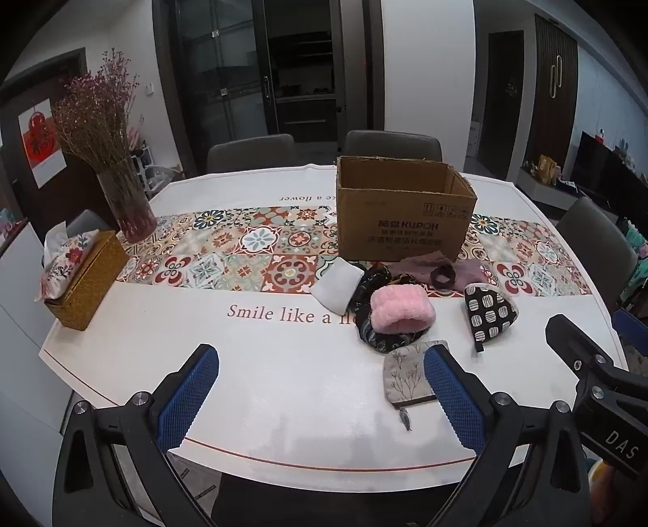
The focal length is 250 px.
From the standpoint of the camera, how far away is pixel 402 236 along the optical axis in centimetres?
41.0

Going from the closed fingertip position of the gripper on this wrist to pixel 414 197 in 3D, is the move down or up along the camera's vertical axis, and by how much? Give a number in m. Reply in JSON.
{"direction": "up", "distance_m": 0.155}

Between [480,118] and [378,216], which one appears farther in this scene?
[480,118]

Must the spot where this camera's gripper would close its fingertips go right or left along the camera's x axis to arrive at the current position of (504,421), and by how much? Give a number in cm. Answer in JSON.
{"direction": "right", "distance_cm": 5.8}

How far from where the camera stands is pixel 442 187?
471 millimetres

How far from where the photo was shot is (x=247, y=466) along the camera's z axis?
22.9 cm

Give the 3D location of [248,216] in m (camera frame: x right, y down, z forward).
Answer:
(-0.190, -0.155, 0.617)

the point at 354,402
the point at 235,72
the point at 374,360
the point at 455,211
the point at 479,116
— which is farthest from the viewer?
the point at 479,116

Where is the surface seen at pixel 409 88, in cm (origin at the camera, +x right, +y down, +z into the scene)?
(54.5, -115.4, 114.5)

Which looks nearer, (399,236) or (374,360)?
(374,360)

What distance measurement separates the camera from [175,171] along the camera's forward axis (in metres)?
1.663

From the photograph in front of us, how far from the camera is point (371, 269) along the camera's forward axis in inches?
15.38

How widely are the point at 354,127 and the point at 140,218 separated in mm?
1558

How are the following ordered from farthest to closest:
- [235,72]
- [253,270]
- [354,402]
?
[235,72], [253,270], [354,402]

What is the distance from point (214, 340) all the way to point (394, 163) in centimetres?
46.6

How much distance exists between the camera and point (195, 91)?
1.330 m

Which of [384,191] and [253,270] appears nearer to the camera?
[384,191]

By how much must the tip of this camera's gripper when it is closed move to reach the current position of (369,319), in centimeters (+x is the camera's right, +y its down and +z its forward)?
(6.6, 2.4, 20.2)

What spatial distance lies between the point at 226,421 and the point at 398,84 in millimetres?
1723

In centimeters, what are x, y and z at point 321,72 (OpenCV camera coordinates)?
(0.2, -297.6, 276.3)

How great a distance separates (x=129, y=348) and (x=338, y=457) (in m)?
0.402

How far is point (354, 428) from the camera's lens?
26.2 cm

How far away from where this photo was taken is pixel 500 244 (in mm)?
481

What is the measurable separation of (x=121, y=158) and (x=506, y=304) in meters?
0.906

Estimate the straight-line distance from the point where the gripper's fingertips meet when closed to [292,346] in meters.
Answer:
0.235

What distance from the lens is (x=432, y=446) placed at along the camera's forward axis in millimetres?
231

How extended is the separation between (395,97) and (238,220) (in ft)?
4.332
